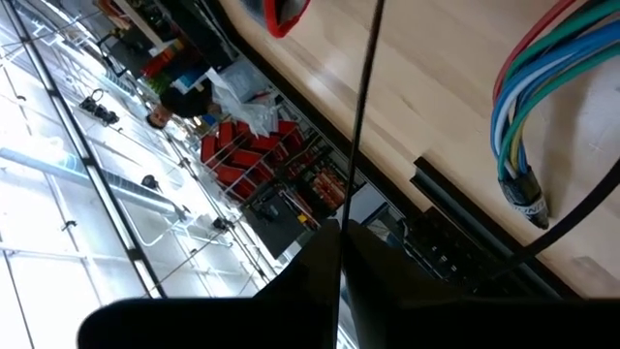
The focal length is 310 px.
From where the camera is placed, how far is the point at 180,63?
157.8cm

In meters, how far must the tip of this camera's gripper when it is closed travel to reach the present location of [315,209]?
2.93

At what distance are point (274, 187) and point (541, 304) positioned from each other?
3.01 meters

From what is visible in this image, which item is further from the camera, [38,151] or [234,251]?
[234,251]

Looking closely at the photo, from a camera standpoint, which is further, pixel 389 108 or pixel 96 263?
pixel 96 263

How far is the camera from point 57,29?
4451 mm

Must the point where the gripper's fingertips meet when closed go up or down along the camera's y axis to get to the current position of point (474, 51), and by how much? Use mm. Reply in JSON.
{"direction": "up", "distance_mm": 78}

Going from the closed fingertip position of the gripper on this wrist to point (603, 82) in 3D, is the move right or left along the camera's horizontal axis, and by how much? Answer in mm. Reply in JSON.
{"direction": "right", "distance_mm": 91}

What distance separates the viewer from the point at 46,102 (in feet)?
12.66

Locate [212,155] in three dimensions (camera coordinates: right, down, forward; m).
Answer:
(-1.387, -0.305, 4.346)

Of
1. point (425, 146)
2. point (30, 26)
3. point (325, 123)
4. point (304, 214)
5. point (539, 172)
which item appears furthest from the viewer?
point (30, 26)

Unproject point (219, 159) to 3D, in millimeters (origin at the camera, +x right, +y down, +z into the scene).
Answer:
(-1277, -248, 4293)

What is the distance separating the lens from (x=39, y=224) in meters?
3.02

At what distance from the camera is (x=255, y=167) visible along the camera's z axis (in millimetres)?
3906

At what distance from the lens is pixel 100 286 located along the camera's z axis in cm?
303.6

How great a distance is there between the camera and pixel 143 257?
2.77 m

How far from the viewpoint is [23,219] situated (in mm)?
2939

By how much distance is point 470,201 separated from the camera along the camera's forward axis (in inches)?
10.21

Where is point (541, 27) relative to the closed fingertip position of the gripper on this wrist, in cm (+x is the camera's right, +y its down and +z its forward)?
(7.1, -7.2, 0.1)

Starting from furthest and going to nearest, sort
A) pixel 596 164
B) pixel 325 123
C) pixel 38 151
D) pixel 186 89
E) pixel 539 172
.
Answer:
pixel 38 151, pixel 186 89, pixel 325 123, pixel 539 172, pixel 596 164

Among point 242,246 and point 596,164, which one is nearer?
point 596,164

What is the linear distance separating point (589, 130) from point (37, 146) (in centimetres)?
449.1

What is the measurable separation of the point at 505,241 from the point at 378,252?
216 millimetres

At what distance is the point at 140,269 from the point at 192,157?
252.4 centimetres

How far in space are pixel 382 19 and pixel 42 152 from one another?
4.34 metres

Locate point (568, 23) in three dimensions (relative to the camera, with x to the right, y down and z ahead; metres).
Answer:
(0.082, -0.050, 0.100)

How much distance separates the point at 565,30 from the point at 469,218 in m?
0.19
